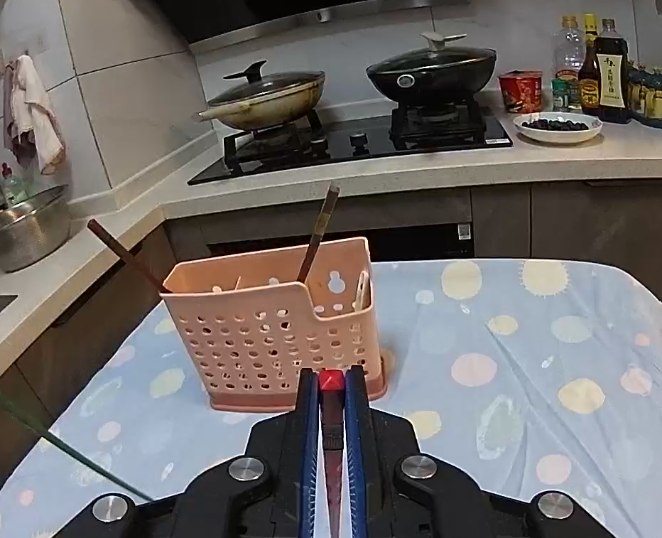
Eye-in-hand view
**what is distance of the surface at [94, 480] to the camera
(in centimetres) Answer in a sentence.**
The estimated depth of the surface at [94, 480] from the camera is 36.1 cm.

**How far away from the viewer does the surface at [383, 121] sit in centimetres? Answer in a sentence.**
Looking through the camera, the surface at [383, 121] is about 120.3 cm away.

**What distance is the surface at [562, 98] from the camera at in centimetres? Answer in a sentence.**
The camera is separated from the surface at [562, 98] by 101.4 cm.

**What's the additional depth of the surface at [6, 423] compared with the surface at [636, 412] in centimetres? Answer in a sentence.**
Behind the surface at [636, 412], at a greater camera distance, sits the surface at [6, 423], by 20.9 cm.

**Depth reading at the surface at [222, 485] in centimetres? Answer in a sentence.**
The depth at the surface at [222, 485] is 7.2 cm.

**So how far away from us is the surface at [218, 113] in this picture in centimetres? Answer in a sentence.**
The z-distance from the camera to the surface at [218, 113] is 88.3 cm.

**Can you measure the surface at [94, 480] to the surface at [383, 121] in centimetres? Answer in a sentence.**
As the crow flies, the surface at [94, 480] to the surface at [383, 121] is 112.1 cm.

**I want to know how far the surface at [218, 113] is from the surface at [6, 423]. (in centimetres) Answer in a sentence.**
The vector from the surface at [218, 113] to the surface at [6, 423] has a length of 73.0 cm.

